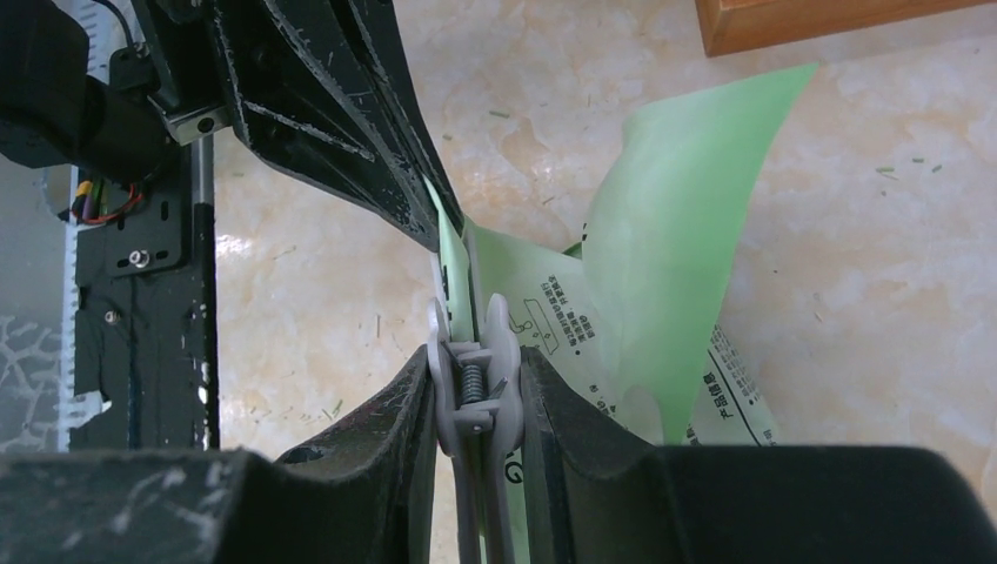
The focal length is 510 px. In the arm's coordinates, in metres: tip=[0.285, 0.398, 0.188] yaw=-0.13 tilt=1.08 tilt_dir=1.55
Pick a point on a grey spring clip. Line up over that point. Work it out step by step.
Grey spring clip: pixel (474, 376)
Where the gripper would land: (485, 355)
Error right in the picture: about -0.001 m
Error up in the picture: about -0.006 m
Picture right, in the arm's axes = (cos(yaw), sin(yaw)) = (cos(-0.13), sin(-0.13)) = (0.992, -0.130)
Picture up, in the arm's axes = (-sin(yaw), cos(yaw)) = (0.130, 0.992)
Move = error right * picture right + error up * picture up = -0.001 * (0.992, -0.130) + (-0.006) * (0.130, 0.992) = (-0.002, -0.006) m
Goal = tip + move = (0.285, 0.398) + (-0.002, -0.006) = (0.283, 0.392) m
Distance to move = sqrt((-0.002)^2 + (-0.006)^2) = 0.006 m
Lined up before moving (within 0.02 m)? 0.006 < 0.02, so yes
